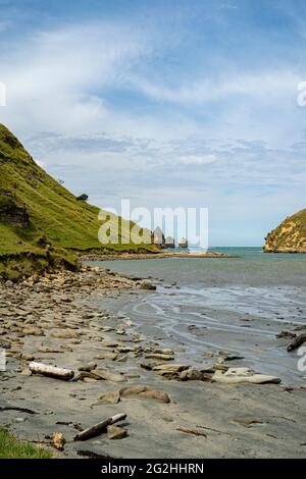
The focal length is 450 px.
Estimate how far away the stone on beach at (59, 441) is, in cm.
703.9
